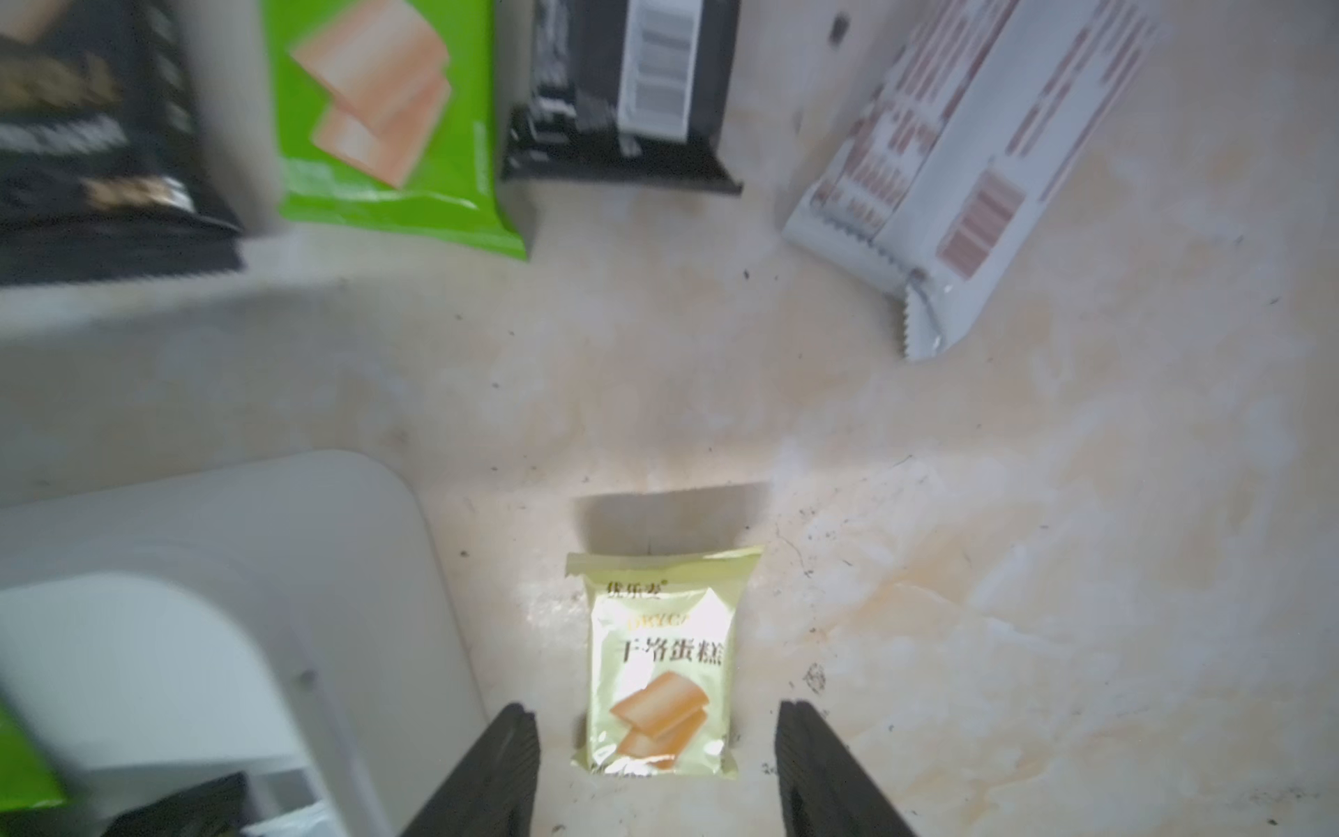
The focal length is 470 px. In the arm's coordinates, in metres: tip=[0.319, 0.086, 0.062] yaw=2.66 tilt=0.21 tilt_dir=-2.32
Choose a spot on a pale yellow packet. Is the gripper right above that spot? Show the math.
Pale yellow packet: at (662, 660)
Where the gripper would land: (656, 598)
Error right in the image ≈ 0.002 m
Error up in the image ≈ -0.019 m
Image right, in the arm's axes = (cos(yaw), sin(yaw)) = (cos(2.66), sin(2.66)) = (-0.886, 0.463)
Image up, in the arm's axes = (-sin(yaw), cos(yaw)) = (-0.463, -0.886)
Move = error right × image right + error up × image up = 0.002 × (-0.886, 0.463) + (-0.019) × (-0.463, -0.886) = (0.007, 0.018) m
New position = tip + move = (0.319, 0.086) + (0.007, 0.018) = (0.326, 0.104) m
Distance to move = √(0.007² + 0.018²) = 0.019 m
Lined up (within 0.02 m)? 0.019 < 0.02, so yes
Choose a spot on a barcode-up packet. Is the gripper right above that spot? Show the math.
Barcode-up packet: at (637, 95)
Where the gripper would land: (656, 598)
Error right in the image ≈ -0.004 m
Error up in the image ≈ 0.111 m
Image right, in the arm's axes = (cos(yaw), sin(yaw)) = (cos(2.66), sin(2.66)) = (-0.886, 0.463)
Image up, in the arm's axes = (-sin(yaw), cos(yaw)) = (-0.463, -0.886)
Move = error right × image right + error up × image up = -0.004 × (-0.886, 0.463) + 0.111 × (-0.463, -0.886) = (-0.048, -0.100) m
New position = tip + move = (0.319, 0.086) + (-0.048, -0.100) = (0.271, -0.014) m
Distance to move = √((-0.048)² + (-0.100)²) = 0.111 m
Lined up (within 0.02 m)? 0.111 ≥ 0.02, so no
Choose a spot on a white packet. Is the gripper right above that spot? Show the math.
White packet: at (964, 144)
Where the gripper would land: (656, 598)
Error right in the image ≈ 0.069 m
Error up in the image ≈ 0.105 m
Image right, in the arm's axes = (cos(yaw), sin(yaw)) = (cos(2.66), sin(2.66)) = (-0.886, 0.463)
Image up, in the arm's axes = (-sin(yaw), cos(yaw)) = (-0.463, -0.886)
Move = error right × image right + error up × image up = 0.069 × (-0.886, 0.463) + 0.105 × (-0.463, -0.886) = (-0.110, -0.061) m
New position = tip + move = (0.319, 0.086) + (-0.110, -0.061) = (0.209, 0.025) m
Distance to move = √((-0.110)² + (-0.061)²) = 0.126 m
Lined up (within 0.02 m)? 0.126 ≥ 0.02, so no
